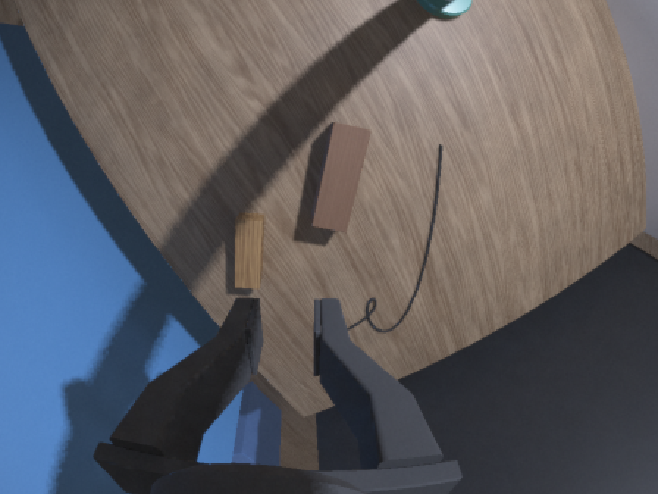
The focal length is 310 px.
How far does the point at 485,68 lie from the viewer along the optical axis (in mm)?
382

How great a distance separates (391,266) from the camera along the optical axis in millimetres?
492

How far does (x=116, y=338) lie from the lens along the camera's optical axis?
0.49 meters

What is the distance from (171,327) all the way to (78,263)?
0.925 ft

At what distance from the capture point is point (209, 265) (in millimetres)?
463

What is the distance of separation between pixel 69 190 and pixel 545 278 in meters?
1.05

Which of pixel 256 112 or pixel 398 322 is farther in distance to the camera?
pixel 398 322

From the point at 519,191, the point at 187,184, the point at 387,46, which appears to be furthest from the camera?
the point at 519,191

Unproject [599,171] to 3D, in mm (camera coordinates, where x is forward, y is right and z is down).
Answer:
(452, 550, -176)

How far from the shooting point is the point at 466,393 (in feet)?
1.85

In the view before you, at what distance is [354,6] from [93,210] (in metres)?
0.68

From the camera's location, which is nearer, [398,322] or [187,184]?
[187,184]

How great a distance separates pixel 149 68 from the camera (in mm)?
342

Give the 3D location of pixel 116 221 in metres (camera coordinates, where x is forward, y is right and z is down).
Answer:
(0.652, -0.531, -0.082)

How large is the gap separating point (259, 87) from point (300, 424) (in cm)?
193.4

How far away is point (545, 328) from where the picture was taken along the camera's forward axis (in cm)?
58.5

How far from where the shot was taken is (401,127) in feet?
1.35

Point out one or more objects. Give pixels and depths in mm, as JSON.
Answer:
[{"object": "block", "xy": [340, 177], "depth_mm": 387}]
